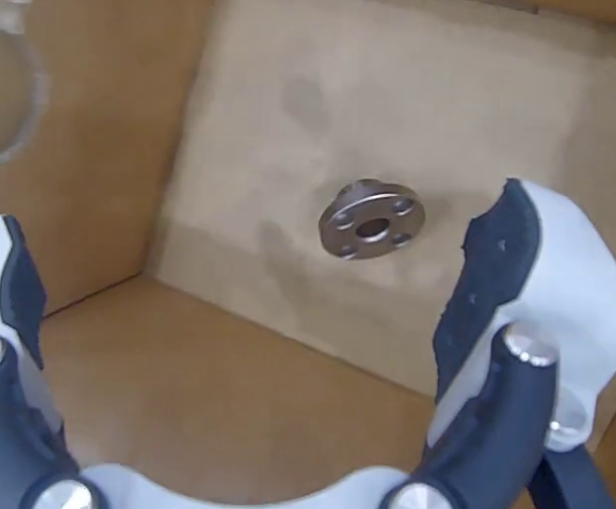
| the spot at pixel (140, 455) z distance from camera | 18.0 cm. |
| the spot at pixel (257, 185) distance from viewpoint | 29.1 cm. |
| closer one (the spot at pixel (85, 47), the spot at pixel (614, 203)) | The spot at pixel (85, 47). |
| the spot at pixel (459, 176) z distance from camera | 26.1 cm. |
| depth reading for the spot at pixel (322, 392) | 26.0 cm. |
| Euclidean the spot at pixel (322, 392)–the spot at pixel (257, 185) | 12.5 cm. |
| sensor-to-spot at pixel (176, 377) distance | 22.9 cm. |
